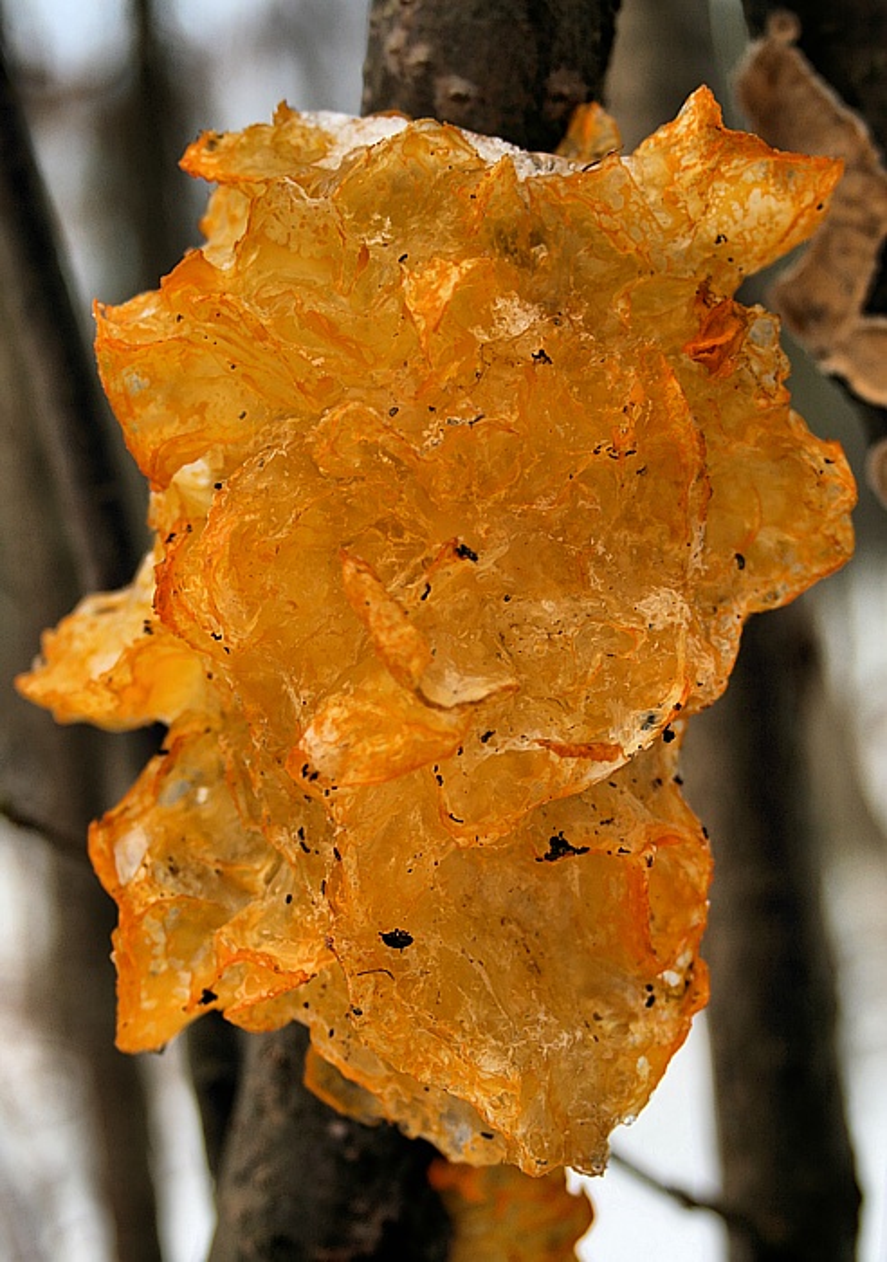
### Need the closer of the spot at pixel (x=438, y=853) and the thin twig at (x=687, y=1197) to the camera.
Closer: the spot at pixel (x=438, y=853)

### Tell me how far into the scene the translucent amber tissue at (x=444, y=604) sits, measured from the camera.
Its depth is about 13.3 cm.

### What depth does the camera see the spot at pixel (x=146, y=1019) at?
14.5 cm from the camera.

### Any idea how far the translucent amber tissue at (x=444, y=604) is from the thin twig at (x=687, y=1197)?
About 8.2 cm.

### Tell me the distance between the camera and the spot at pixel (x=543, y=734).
I'd say 13.1 cm.

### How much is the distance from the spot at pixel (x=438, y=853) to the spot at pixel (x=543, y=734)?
Estimated: 1.2 cm.

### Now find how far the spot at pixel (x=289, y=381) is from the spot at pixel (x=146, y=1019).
That's roughly 4.9 cm.

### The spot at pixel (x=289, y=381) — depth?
I'd estimate 13.8 cm.

